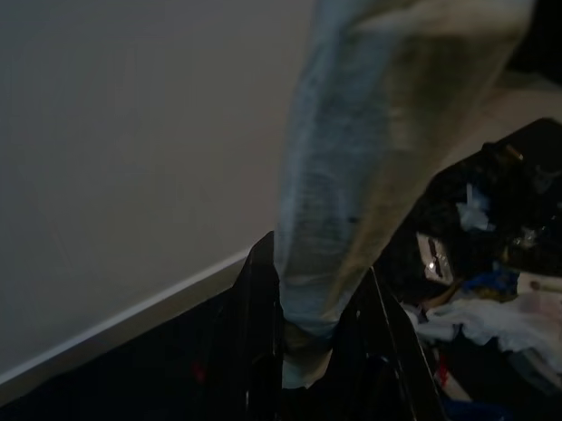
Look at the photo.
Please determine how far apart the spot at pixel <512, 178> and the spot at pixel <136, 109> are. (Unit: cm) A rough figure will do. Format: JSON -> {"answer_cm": 74}
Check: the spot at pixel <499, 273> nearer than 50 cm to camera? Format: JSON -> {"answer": false}
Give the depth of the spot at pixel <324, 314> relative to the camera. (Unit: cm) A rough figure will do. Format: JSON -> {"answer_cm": 7}
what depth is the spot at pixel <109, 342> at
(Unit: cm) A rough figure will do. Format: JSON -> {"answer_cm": 69}
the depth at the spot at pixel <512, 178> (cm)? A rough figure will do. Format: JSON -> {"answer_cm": 76}
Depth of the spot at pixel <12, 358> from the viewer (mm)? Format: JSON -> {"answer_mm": 587}
